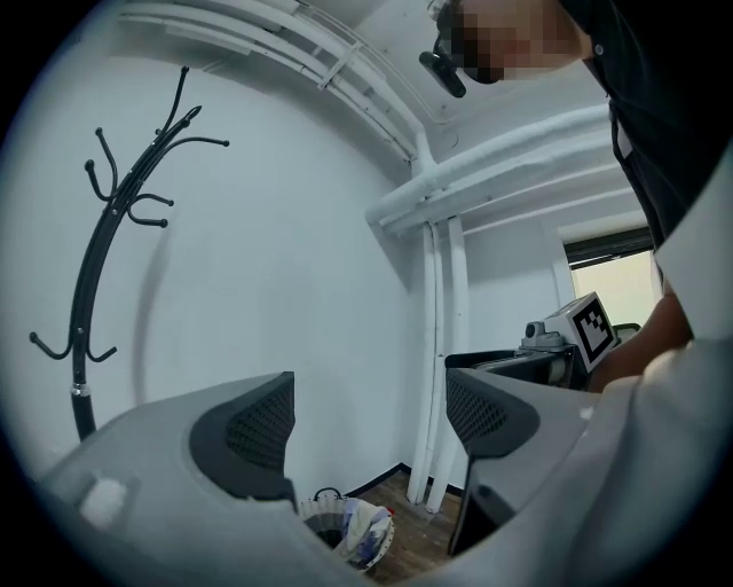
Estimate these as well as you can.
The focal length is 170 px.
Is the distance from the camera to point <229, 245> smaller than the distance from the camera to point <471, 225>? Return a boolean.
True

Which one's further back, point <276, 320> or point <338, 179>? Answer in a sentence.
The more distant is point <338, 179>.

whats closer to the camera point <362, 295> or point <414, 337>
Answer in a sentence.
Point <362, 295> is in front.

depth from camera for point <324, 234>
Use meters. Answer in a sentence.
I'd estimate 0.921 meters.

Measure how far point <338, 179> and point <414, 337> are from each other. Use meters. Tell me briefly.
Looks like 1.249 meters.

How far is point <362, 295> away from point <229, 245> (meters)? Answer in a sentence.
The distance is about 0.738 meters.

